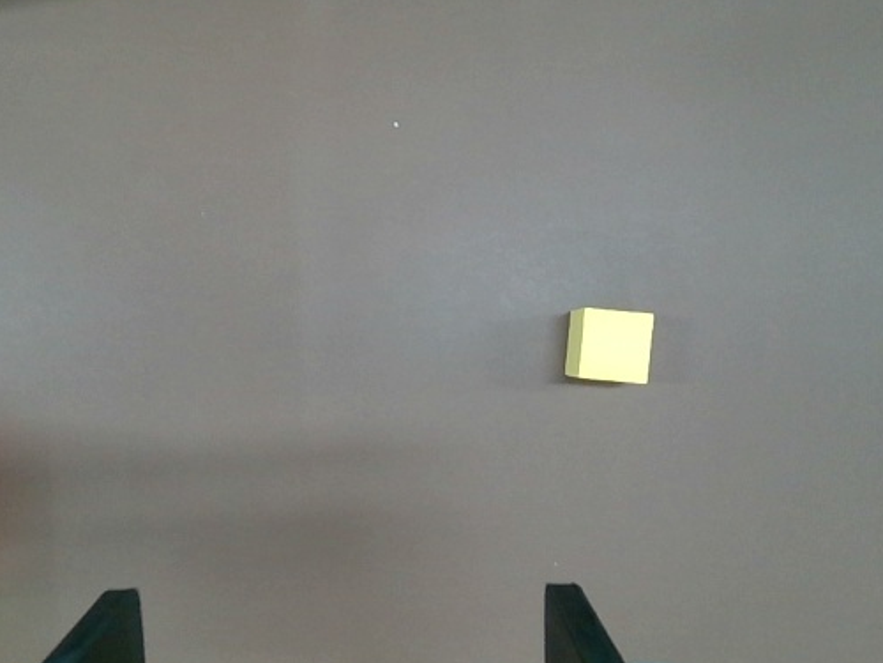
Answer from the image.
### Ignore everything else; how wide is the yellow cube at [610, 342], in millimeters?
69 mm

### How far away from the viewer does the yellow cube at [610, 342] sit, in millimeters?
598 mm

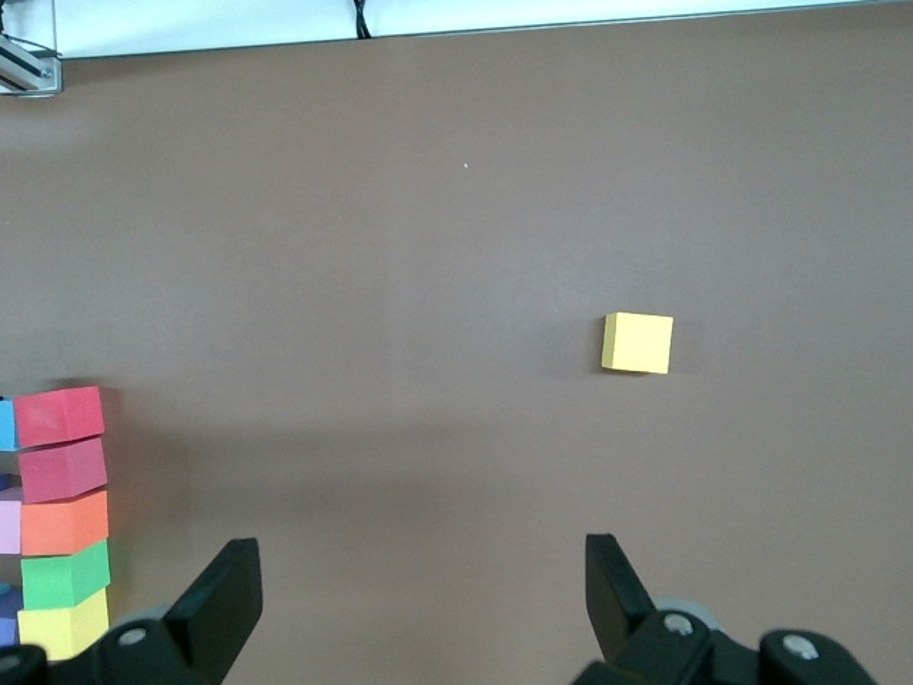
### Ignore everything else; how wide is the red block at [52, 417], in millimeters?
58 mm

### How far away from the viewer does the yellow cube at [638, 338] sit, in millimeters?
601 mm

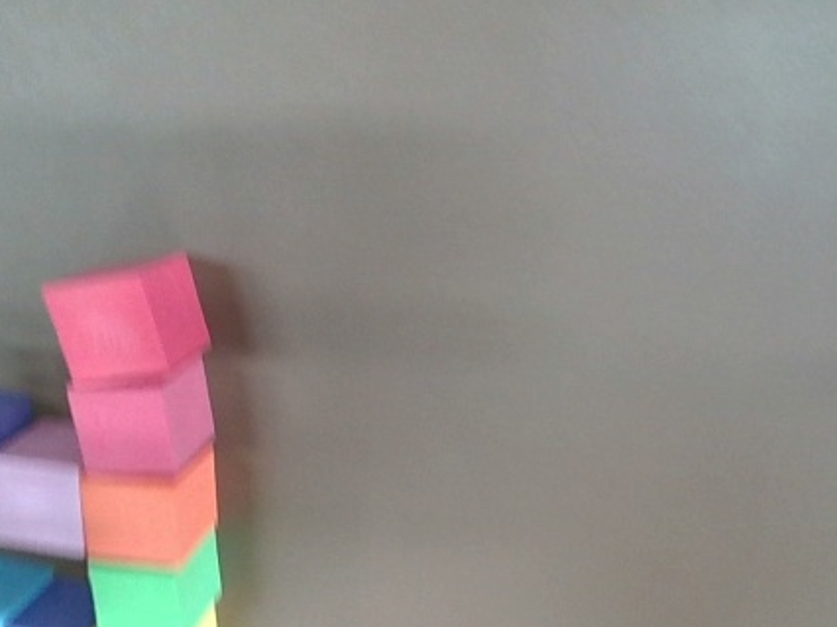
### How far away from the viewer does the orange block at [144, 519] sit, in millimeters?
472 mm

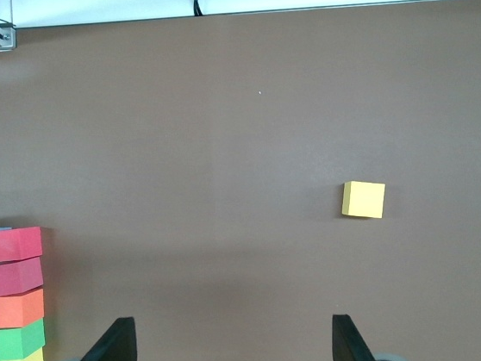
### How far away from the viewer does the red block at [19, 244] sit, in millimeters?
635 mm

